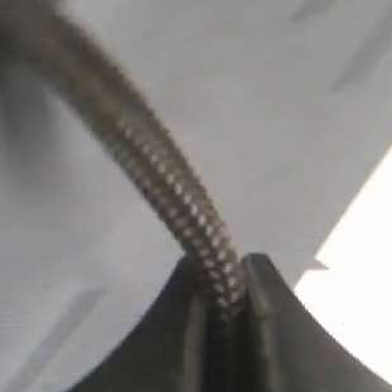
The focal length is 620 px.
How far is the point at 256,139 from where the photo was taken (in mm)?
233

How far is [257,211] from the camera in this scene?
246 mm

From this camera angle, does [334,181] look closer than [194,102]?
No

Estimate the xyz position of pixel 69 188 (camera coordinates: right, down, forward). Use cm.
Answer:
(-3.7, -0.2, 18.4)

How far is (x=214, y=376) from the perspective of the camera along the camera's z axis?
0.098 metres

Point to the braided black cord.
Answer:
(116, 125)

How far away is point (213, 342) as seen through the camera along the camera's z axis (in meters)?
0.097

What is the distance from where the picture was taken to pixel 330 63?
0.247 metres

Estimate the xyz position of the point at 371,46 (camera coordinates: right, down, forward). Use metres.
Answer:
(0.074, -0.064, 0.261)

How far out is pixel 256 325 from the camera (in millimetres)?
90

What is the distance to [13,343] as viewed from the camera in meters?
0.190

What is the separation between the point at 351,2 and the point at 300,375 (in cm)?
20.2

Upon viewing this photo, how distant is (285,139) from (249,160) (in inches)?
0.79

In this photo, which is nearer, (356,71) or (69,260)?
(69,260)

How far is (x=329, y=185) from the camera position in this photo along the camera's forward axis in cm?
27.1

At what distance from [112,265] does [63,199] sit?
0.104ft

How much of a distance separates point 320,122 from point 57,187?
12.1 cm
